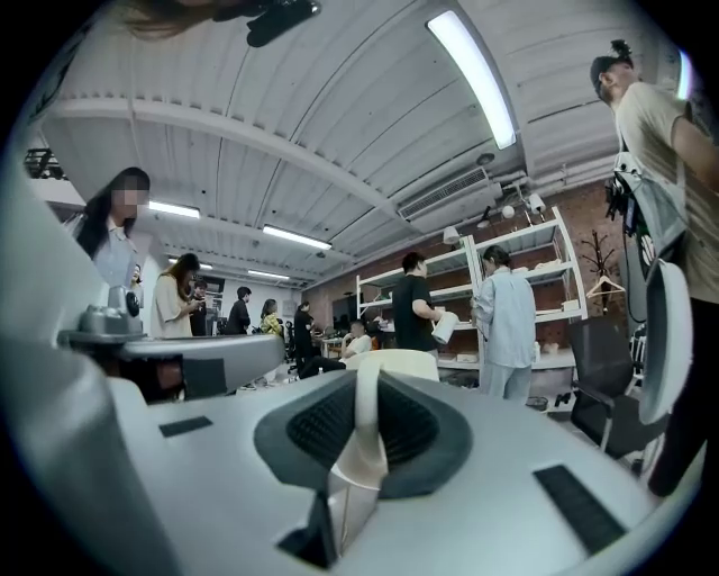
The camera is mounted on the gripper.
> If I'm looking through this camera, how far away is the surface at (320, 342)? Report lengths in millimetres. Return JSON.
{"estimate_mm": 4465}
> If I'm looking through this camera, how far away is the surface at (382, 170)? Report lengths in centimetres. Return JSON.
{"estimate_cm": 199.9}
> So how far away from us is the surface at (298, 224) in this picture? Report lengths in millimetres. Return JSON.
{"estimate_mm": 3149}
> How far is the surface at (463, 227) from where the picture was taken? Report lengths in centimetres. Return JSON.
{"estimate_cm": 254.4}
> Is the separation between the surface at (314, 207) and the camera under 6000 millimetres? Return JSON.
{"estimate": true}
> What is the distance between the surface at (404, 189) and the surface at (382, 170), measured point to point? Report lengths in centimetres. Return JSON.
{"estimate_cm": 39.6}
